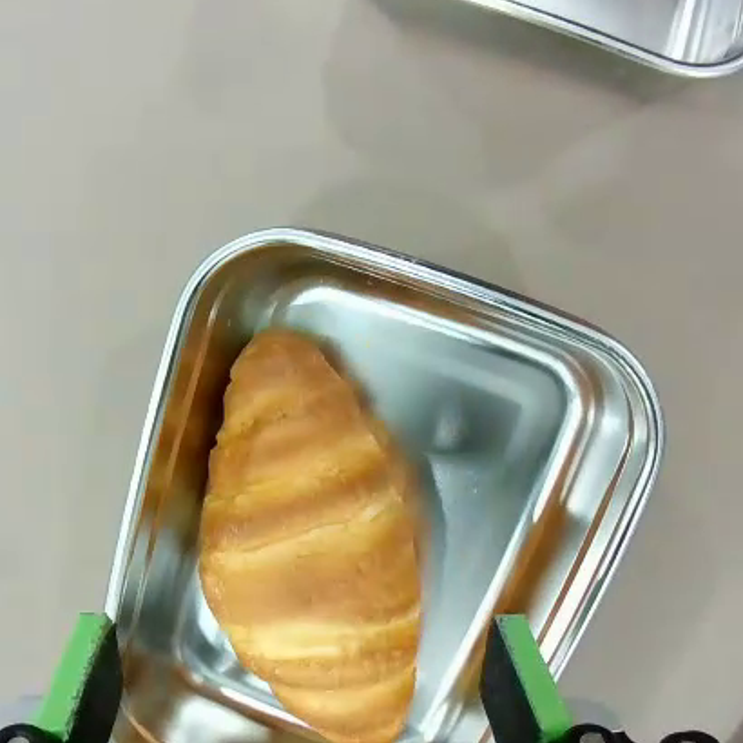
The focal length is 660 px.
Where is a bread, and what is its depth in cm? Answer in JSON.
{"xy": [312, 533], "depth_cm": 18.0}
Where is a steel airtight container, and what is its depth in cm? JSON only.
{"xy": [602, 406], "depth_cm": 18.6}
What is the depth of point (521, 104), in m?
0.180
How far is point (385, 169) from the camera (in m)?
0.194
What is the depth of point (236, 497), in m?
0.188
